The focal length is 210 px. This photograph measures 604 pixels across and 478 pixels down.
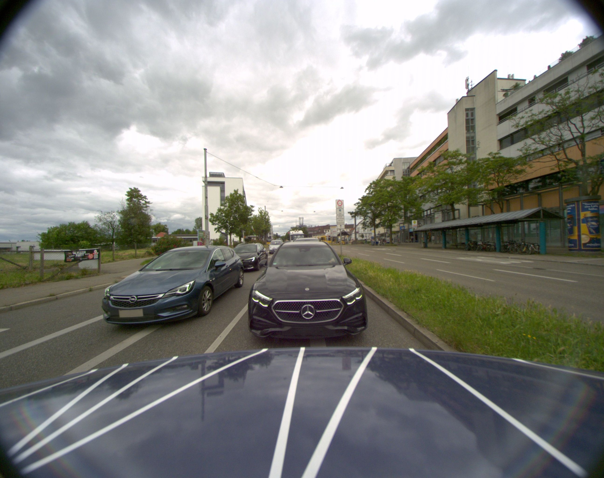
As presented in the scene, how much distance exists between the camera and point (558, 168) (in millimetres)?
18742

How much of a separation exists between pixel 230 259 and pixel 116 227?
52596mm

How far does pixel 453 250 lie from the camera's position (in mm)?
24100

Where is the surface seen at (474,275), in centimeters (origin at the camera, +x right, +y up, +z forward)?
(797, -156, 988)

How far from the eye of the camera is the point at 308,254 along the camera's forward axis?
15.7 ft

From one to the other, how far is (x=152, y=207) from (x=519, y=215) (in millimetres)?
68168

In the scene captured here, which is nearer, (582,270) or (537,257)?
(582,270)

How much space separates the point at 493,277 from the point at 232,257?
10.9 metres

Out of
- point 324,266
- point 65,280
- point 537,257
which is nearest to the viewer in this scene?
point 324,266

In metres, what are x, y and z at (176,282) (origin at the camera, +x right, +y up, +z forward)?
(-2.49, -0.81, 4.19)

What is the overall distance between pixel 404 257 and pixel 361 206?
22.4 metres

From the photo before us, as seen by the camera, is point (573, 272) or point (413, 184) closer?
point (573, 272)

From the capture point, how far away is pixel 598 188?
16441 millimetres

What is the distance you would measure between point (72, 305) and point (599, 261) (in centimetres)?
2554

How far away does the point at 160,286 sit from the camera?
13.3 ft

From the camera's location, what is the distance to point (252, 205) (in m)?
30.1

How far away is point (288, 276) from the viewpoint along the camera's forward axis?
4.04 metres

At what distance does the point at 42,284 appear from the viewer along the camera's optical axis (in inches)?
317

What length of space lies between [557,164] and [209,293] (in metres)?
30.7

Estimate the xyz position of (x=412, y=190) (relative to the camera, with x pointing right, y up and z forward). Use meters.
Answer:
(18.73, 8.77, 36.43)

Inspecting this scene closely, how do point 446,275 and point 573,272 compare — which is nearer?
point 446,275

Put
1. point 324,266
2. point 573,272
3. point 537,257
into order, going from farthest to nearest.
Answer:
1. point 537,257
2. point 573,272
3. point 324,266

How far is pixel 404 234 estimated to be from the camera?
193 feet
